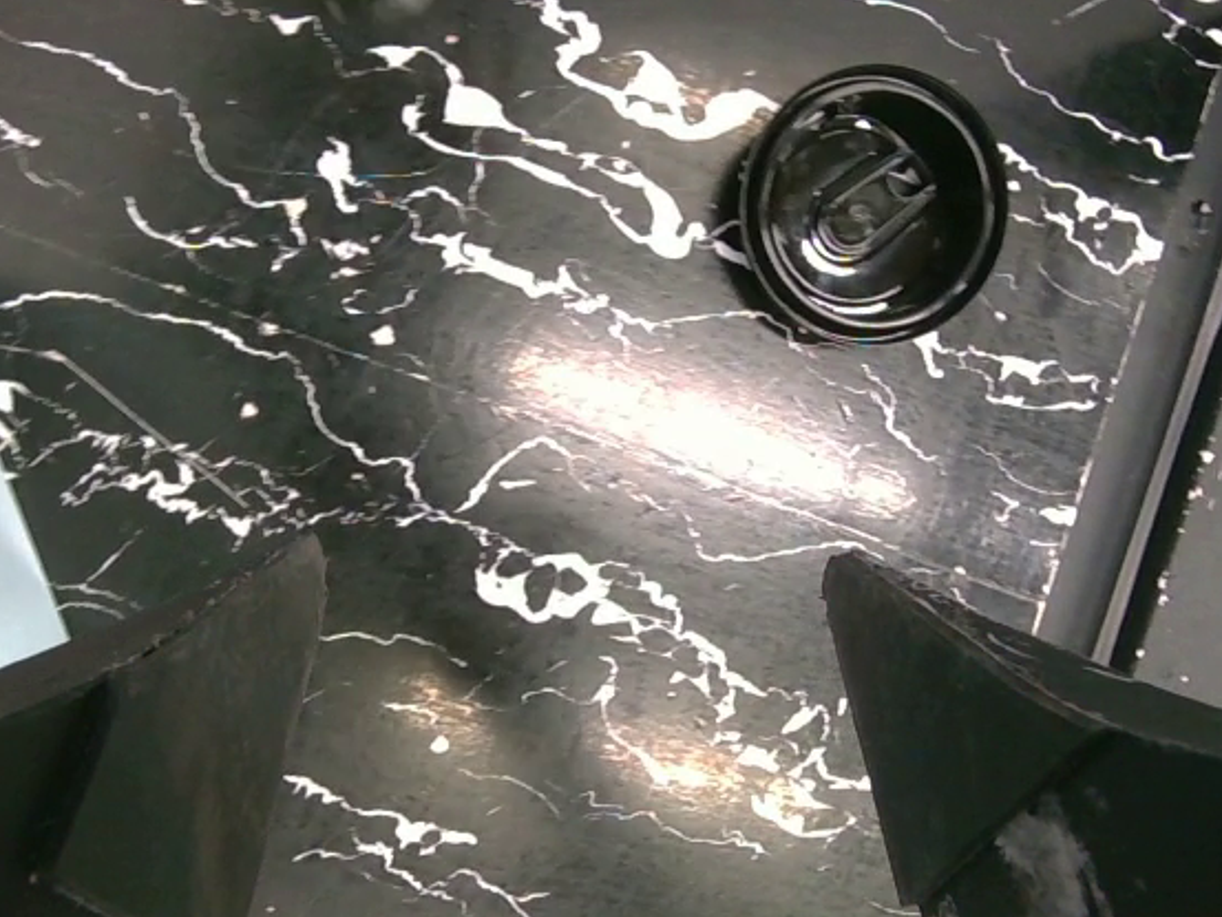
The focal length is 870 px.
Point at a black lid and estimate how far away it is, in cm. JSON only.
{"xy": [876, 177], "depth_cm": 29.2}
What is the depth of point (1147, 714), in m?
0.079
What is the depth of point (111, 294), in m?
0.268
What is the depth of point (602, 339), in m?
0.291
